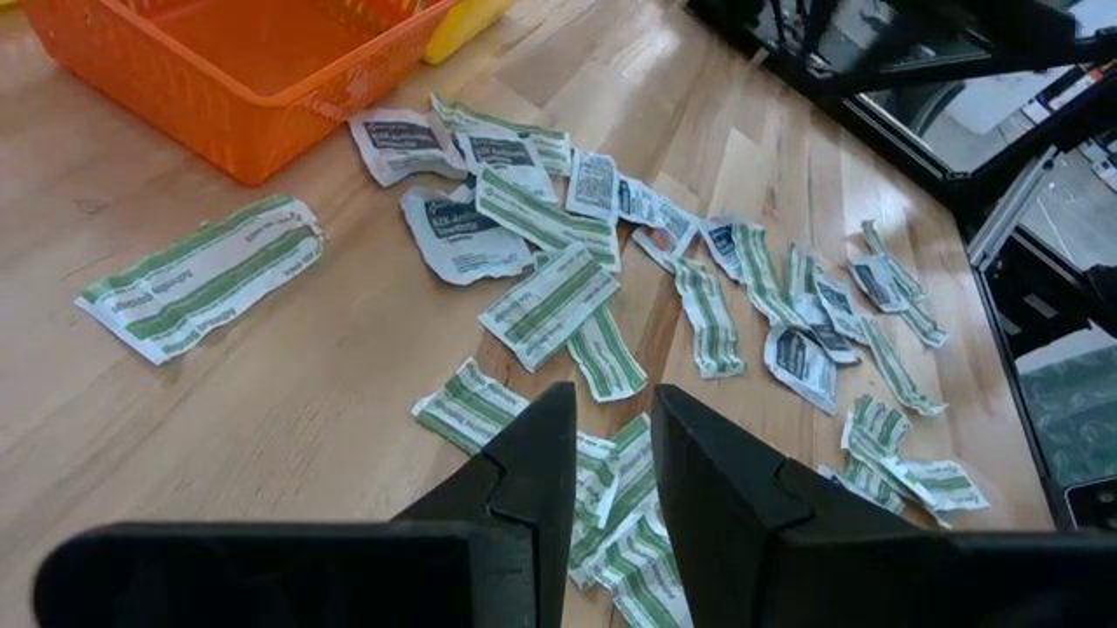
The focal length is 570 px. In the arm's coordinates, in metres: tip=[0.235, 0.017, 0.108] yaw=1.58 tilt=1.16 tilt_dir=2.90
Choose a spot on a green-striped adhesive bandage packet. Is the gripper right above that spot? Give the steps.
Green-striped adhesive bandage packet: pixel (161, 304)
Spot straight below the gripper: (426, 584)
Gap right in the picture: about -0.108 m
Gap up in the picture: about 0.073 m
Picture right, in the arm's axes = (cos(yaw), sin(yaw)) = (cos(1.58), sin(1.58)) = (-0.009, 1.000)
Picture up, in the arm's axes = (-sin(yaw), cos(yaw)) = (-1.000, -0.009)
Move = gap right * picture right + gap up * picture up = -0.108 * (-0.009, 1.000) + 0.073 * (-1.000, -0.009) = (-0.072, -0.109) m
Target = tip + move = (0.235, 0.017) + (-0.072, -0.109) = (0.163, -0.092) m
Distance to move = sqrt((-0.072)^2 + (-0.109)^2) = 0.131 m
Lined up (within 0.02 m)? 0.131 >= 0.02, so no
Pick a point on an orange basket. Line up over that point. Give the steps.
Orange basket: pixel (262, 67)
Spot straight below the gripper: (426, 584)
Gap right in the picture: about -0.125 m
Gap up in the picture: about 0.215 m
Picture right, in the arm's axes = (cos(yaw), sin(yaw)) = (cos(1.58), sin(1.58)) = (-0.009, 1.000)
Picture up, in the arm's axes = (-sin(yaw), cos(yaw)) = (-1.000, -0.009)
Move = gap right * picture right + gap up * picture up = -0.125 * (-0.009, 1.000) + 0.215 * (-1.000, -0.009) = (-0.214, -0.127) m
Target = tip + move = (0.235, 0.017) + (-0.214, -0.127) = (0.021, -0.110) m
Distance to move = sqrt((-0.214)^2 + (-0.127)^2) = 0.249 m
Lined up to begin with (within 0.02 m)? 0.249 >= 0.02, so no
